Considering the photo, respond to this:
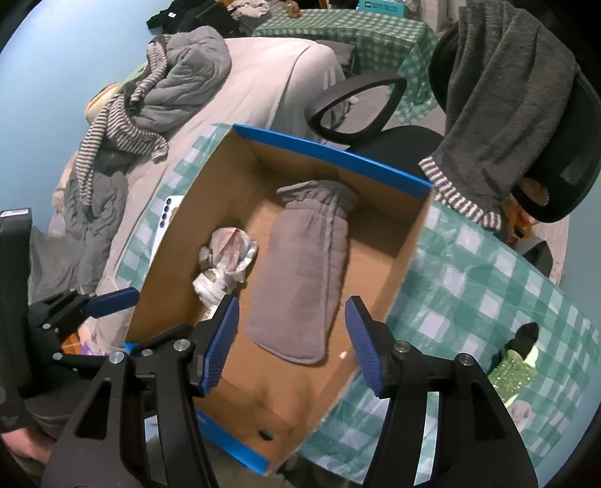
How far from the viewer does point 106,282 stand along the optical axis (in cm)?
75.2

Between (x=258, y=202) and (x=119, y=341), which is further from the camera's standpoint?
(x=119, y=341)

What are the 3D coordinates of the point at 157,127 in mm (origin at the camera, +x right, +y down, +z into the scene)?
(-574, -500, 784)

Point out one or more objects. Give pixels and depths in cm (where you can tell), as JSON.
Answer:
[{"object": "green glittery sock", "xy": [515, 368]}, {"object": "grey fleece mitten", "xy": [304, 277], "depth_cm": 24.0}, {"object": "grey towel", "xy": [503, 94]}]

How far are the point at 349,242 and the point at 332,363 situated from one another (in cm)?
14.9

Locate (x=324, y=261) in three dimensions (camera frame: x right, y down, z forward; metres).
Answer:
(0.035, 0.019, 0.243)

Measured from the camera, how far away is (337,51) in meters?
0.97

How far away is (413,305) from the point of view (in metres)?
0.24

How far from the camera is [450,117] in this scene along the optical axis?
400 millimetres

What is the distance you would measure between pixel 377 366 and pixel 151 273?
0.816 ft

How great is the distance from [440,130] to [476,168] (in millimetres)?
814

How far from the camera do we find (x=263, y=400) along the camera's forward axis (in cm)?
25.8

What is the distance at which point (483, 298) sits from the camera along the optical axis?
0.690 ft

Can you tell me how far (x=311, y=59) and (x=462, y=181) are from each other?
80.4 cm

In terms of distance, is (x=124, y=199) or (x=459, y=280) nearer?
(x=459, y=280)

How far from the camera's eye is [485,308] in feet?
0.68

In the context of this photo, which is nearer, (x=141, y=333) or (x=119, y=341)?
(x=141, y=333)

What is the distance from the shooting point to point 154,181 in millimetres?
812
